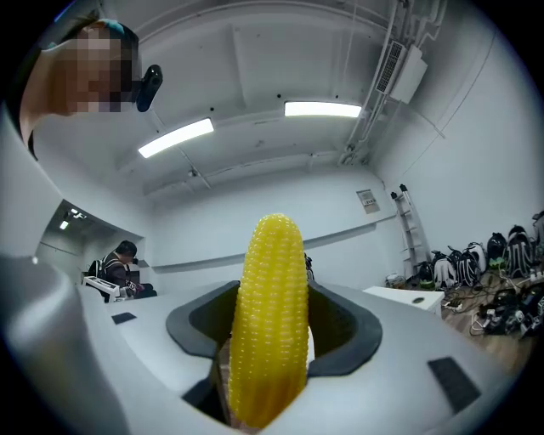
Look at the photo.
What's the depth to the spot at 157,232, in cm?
239 cm.
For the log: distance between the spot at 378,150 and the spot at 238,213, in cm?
352 cm.
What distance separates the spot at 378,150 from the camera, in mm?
2319 mm.
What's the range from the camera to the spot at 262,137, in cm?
214 cm.
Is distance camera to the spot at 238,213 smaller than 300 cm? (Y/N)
Y.
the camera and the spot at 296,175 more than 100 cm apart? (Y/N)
Y.
